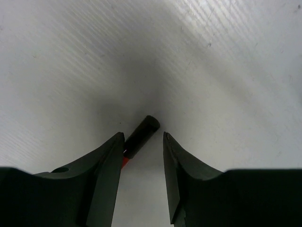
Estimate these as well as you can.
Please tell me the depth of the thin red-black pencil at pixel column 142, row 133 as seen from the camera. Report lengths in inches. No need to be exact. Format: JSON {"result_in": 6}
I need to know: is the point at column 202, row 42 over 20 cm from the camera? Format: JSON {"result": false}
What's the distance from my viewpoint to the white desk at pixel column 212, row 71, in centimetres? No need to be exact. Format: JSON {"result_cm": 13}
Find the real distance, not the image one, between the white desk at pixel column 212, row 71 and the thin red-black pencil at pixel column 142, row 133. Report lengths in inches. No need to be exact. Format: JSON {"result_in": 3}
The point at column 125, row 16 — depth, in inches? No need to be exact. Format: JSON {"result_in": 4}
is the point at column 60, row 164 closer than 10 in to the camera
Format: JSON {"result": true}
